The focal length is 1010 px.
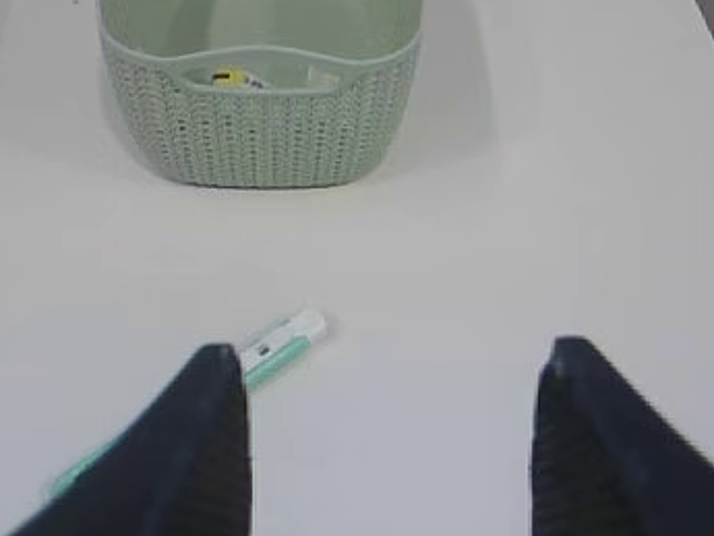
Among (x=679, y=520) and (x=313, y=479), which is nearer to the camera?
(x=679, y=520)

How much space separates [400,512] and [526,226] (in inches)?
6.44

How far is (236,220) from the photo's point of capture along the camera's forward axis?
1.621ft

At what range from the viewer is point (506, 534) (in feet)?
1.308

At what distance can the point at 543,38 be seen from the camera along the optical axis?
600 millimetres

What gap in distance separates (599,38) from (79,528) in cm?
57.0

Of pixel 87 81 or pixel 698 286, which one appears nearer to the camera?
pixel 698 286

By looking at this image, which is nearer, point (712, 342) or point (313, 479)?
point (313, 479)

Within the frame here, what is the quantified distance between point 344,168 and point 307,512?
0.562 ft

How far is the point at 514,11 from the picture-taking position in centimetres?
61.8

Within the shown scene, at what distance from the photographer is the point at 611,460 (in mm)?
90

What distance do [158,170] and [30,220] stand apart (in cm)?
6.5

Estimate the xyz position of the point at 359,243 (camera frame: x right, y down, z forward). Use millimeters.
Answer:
(1, -12, 488)

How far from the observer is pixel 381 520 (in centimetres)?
40.0

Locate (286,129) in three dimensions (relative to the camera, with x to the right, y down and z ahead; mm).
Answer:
(-32, -63, 462)

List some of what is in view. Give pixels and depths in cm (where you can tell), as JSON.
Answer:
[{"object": "basket", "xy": [259, 11], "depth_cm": 60.4}, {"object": "waste paper", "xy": [230, 77]}]

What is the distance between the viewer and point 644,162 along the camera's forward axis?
0.534 metres

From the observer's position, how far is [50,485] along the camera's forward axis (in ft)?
1.325
